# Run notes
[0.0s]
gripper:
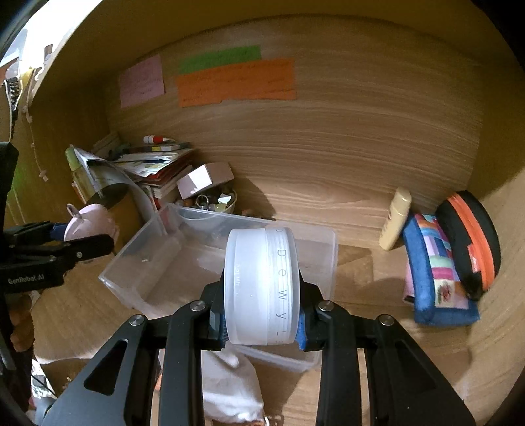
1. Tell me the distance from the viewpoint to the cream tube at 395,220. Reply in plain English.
Seen from the camera, the cream tube at 395,220 lies at a depth of 0.252 metres.
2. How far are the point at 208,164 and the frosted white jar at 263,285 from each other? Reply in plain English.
distance from the point at 208,164 to the frosted white jar at 263,285 is roughly 0.261 metres
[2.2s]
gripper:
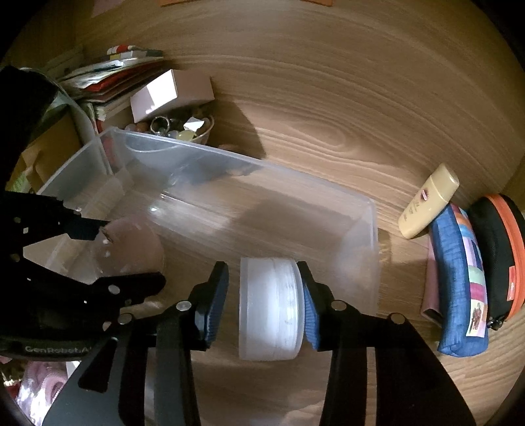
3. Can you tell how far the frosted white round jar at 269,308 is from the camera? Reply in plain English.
The range from the camera to the frosted white round jar at 269,308 is 0.090 metres.
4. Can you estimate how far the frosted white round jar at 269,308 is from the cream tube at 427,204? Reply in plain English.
Between the cream tube at 427,204 and the frosted white round jar at 269,308, the distance is 0.206 metres.
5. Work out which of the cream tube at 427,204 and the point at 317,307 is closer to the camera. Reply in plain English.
Between the cream tube at 427,204 and the point at 317,307, the one closer to the camera is the point at 317,307.
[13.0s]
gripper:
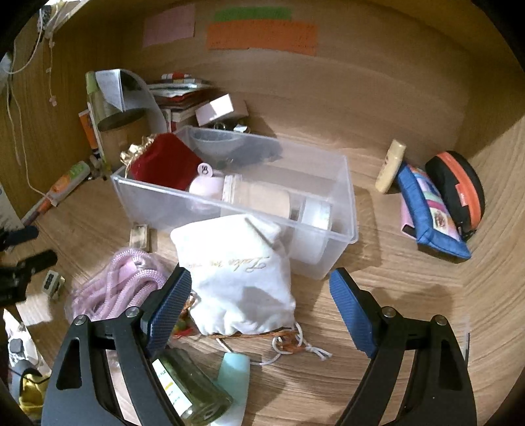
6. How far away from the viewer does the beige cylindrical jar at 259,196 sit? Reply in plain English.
Looking through the camera, the beige cylindrical jar at 259,196 is about 0.196 metres away.
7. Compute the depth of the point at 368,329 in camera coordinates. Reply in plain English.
The z-distance from the camera to the point at 368,329 is 0.060 metres.
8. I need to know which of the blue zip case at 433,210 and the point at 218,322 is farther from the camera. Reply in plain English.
Between the point at 218,322 and the blue zip case at 433,210, the one that lies farther from the camera is the blue zip case at 433,210.
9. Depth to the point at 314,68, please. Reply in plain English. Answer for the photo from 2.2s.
Seen from the camera, the point at 314,68 lies at a depth of 0.160 metres.
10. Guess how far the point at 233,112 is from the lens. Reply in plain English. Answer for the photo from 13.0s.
From the look of it, the point at 233,112 is 0.301 metres from the camera.
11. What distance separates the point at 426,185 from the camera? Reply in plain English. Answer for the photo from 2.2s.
The camera sees the point at 426,185 at a depth of 0.173 metres.
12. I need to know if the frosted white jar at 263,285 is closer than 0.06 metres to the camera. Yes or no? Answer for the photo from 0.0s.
no
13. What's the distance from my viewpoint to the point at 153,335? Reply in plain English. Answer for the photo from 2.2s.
Measured from the camera, the point at 153,335 is 0.062 metres away.
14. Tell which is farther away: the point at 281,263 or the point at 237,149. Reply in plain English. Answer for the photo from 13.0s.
In terms of distance to the camera, between the point at 281,263 and the point at 237,149 the larger belongs to the point at 237,149.
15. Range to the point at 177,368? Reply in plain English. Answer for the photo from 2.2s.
The scene depth at the point at 177,368 is 0.045 metres.
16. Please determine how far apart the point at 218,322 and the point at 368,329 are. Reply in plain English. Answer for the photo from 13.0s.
A straight line from the point at 218,322 to the point at 368,329 would be 0.117 metres long.
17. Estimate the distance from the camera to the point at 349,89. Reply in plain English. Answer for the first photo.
From where the picture was taken, the point at 349,89 is about 0.218 metres away.
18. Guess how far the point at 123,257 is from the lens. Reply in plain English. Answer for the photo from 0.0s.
Looking through the camera, the point at 123,257 is about 0.220 metres away.
